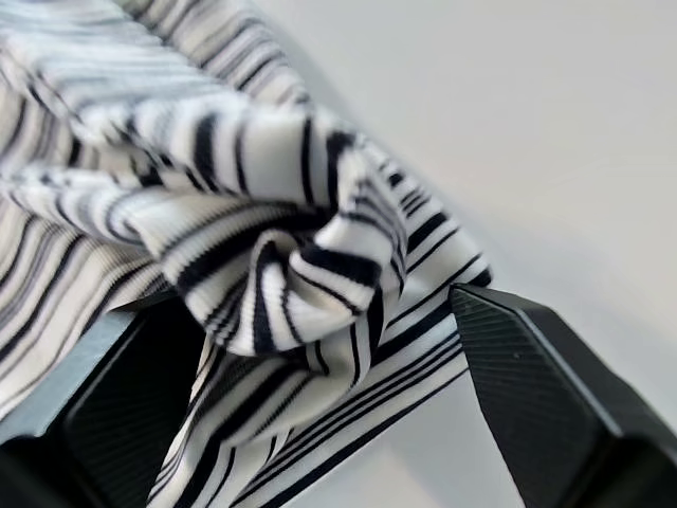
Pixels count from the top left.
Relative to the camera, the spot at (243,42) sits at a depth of 4 inches.
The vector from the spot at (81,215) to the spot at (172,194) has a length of 1 inch.
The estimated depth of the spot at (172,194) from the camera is 3 inches.
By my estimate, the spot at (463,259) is 4 inches from the camera.
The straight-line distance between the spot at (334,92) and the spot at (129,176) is 3 inches.
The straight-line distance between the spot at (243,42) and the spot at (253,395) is 4 inches.
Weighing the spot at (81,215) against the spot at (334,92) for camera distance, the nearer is the spot at (81,215).
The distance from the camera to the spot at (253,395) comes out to 3 inches.
